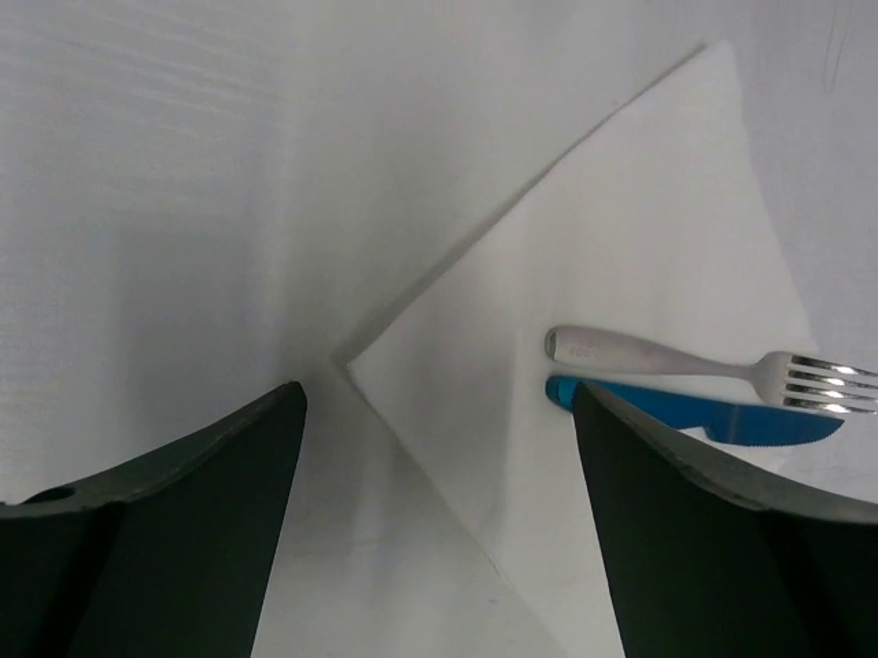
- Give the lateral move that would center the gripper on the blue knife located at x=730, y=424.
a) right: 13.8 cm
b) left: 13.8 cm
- a) right: 13.8 cm
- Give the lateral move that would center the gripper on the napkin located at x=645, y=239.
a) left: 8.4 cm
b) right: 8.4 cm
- b) right: 8.4 cm
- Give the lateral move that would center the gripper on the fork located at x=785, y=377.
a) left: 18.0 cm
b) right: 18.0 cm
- b) right: 18.0 cm
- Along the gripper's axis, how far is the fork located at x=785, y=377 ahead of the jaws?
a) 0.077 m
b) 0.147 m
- a) 0.077 m
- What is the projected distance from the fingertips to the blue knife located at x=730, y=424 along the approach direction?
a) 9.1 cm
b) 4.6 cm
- b) 4.6 cm
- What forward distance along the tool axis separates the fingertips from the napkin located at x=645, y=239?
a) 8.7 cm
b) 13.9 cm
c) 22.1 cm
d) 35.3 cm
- a) 8.7 cm
